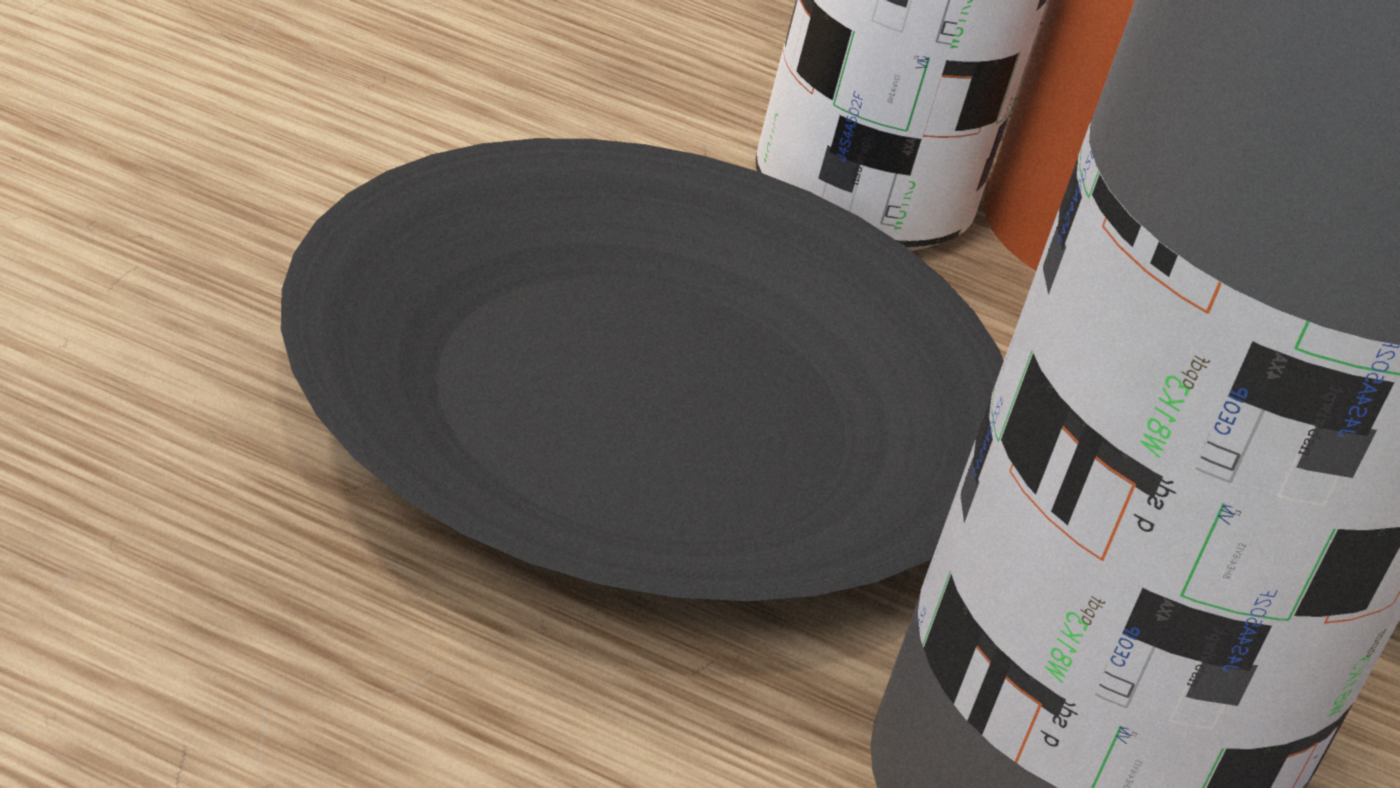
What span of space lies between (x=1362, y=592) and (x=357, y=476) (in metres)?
0.233

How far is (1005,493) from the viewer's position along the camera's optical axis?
1.323 ft

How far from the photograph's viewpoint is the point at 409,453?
1.620 ft

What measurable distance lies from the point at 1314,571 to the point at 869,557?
0.133 m

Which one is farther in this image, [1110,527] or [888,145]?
[888,145]

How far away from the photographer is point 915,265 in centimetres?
58.4

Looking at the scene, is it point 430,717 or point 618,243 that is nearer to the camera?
point 430,717

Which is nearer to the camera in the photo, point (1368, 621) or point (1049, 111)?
point (1368, 621)

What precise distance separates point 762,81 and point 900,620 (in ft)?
0.812

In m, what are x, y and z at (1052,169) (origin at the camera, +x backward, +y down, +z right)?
(-0.623, -0.065, 0.102)

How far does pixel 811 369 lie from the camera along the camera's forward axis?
56.9 centimetres

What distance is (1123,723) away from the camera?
401 millimetres

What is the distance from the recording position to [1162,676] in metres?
0.392

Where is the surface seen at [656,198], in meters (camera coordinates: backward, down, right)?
(-0.598, -0.054, -0.012)

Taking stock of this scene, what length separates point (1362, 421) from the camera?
35.5 cm

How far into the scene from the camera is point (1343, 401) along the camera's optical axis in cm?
35.2

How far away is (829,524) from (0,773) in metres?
0.197
